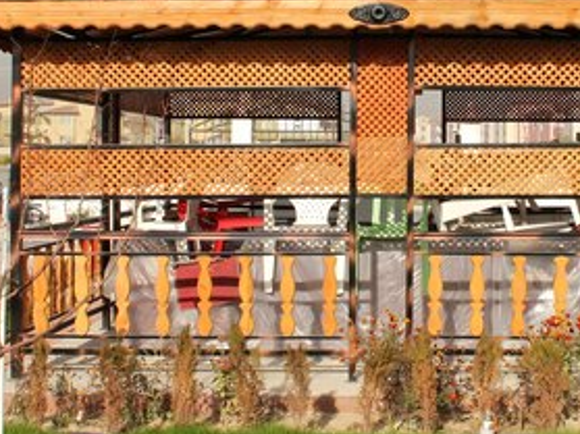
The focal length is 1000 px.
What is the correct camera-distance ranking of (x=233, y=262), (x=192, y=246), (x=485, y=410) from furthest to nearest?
(x=192, y=246)
(x=233, y=262)
(x=485, y=410)

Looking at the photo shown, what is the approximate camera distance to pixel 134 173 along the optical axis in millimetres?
7961

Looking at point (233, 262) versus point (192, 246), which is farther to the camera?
point (192, 246)

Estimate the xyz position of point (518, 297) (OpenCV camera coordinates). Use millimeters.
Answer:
(1804, 646, 7785)

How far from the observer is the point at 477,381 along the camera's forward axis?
6.33m

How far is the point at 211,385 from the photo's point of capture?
7410 millimetres

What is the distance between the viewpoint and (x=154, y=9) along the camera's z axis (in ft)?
24.1

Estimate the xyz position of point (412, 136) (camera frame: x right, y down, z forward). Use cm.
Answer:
(93, -62, 755)

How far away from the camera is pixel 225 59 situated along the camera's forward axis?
308 inches

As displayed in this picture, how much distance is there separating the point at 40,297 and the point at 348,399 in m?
2.65

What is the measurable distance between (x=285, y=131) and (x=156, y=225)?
5.62m

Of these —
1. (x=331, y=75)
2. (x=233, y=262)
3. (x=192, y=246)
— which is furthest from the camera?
(x=192, y=246)

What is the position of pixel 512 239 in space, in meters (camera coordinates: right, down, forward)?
(1.98, 0.21, 8.76)

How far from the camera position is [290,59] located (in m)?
7.73

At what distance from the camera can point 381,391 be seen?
6.43 metres

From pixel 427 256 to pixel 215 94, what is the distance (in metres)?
5.29

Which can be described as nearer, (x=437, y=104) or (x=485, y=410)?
(x=485, y=410)

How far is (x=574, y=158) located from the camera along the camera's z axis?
24.7 feet

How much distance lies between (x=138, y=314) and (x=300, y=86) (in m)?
2.57

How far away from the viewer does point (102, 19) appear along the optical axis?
7395mm

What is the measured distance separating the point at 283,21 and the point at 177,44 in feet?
3.46

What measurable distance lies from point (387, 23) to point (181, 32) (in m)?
1.61

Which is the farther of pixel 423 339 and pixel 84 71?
pixel 84 71
